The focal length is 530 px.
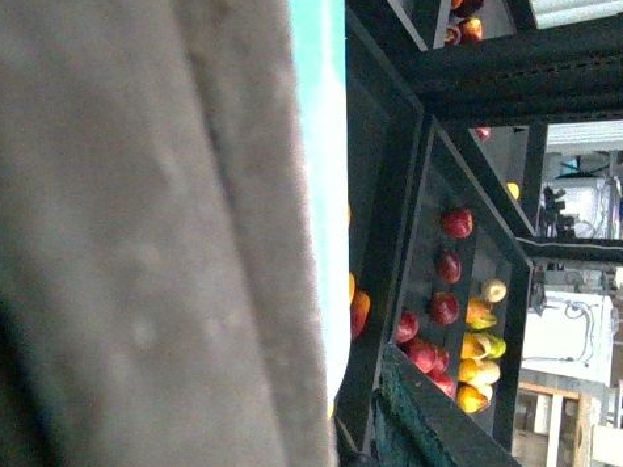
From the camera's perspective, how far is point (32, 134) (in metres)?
0.065

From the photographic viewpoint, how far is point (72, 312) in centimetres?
6.8

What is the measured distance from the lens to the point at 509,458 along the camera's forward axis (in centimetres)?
7.0

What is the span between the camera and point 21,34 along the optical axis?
6.3cm

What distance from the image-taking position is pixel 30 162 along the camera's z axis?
0.065m

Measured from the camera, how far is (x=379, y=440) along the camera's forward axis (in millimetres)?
73

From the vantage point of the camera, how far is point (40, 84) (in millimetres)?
65

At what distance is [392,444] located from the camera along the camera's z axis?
72 mm
